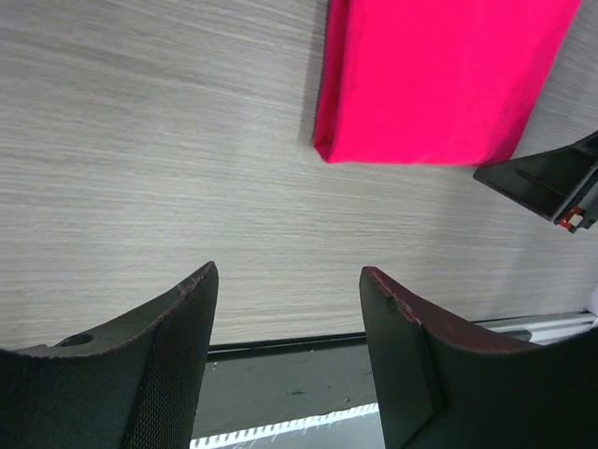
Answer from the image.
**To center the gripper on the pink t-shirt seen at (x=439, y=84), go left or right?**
right

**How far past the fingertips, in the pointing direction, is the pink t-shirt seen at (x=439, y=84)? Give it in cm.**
20.3 cm

